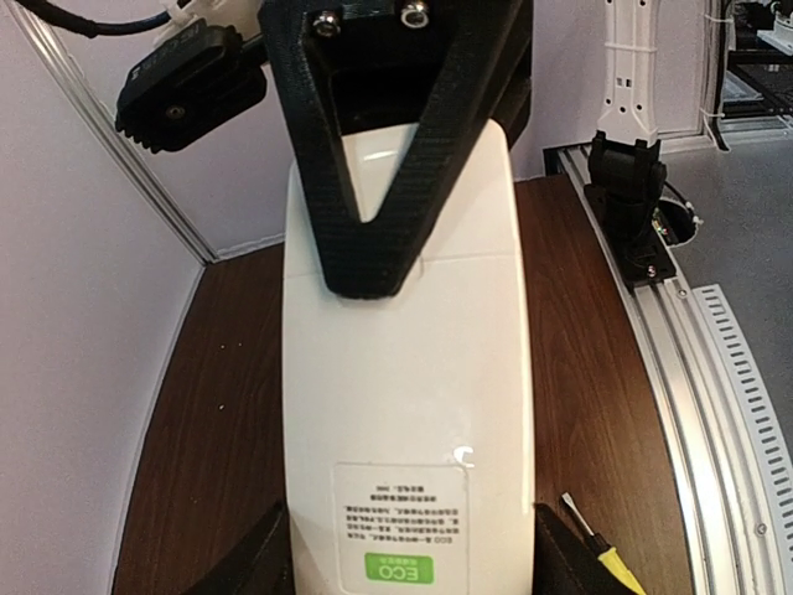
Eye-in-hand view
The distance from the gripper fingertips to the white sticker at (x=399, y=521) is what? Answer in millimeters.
roughly 19 mm
